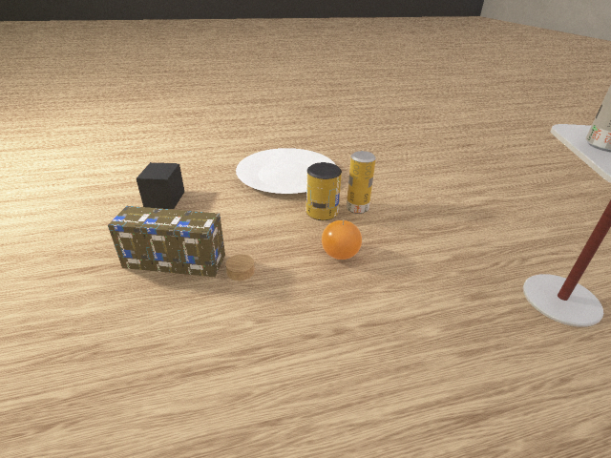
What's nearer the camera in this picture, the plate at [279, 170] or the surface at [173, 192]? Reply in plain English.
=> The surface at [173, 192], it seems.
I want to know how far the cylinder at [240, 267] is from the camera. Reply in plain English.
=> I'd estimate 67.4 cm.
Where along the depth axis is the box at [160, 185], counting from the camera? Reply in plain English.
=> Close to 83.2 cm.
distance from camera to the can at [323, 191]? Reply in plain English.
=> 79.2 cm, roughly.
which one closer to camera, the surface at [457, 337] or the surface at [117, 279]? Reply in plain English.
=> The surface at [457, 337] is the nearer one.
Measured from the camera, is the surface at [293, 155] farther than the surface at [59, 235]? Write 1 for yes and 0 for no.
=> 1
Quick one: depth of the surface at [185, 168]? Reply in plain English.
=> 103.8 cm, roughly.
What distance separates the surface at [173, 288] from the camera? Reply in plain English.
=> I'd say 65.7 cm.
